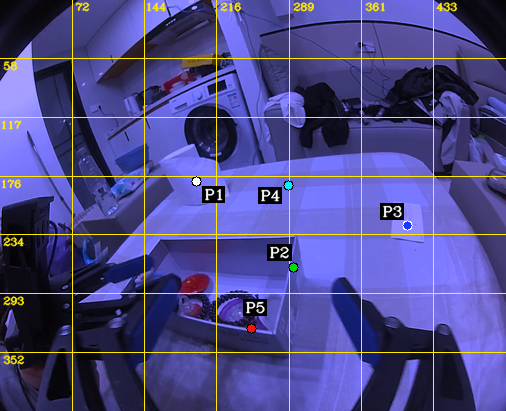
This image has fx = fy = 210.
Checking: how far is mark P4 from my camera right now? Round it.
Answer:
About 0.41 metres.
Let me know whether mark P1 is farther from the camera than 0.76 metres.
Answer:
Nope
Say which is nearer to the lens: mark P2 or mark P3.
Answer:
That's mark P2.
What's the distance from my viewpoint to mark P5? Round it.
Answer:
It's 0.16 metres away.
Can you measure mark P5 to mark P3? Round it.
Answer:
About 0.24 metres, straight-line.
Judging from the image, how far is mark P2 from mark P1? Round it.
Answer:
About 0.34 metres, straight-line.
